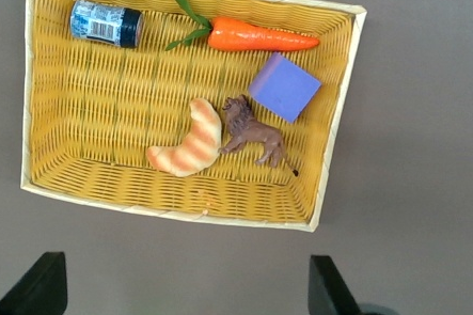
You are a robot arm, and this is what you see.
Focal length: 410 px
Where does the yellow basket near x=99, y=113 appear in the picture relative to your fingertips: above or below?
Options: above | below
above
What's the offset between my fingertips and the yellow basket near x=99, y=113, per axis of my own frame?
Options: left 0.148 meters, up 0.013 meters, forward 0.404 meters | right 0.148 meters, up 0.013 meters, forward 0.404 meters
left 0.148 meters, up 0.013 meters, forward 0.404 meters
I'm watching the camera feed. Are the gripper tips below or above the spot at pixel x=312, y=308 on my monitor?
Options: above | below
above
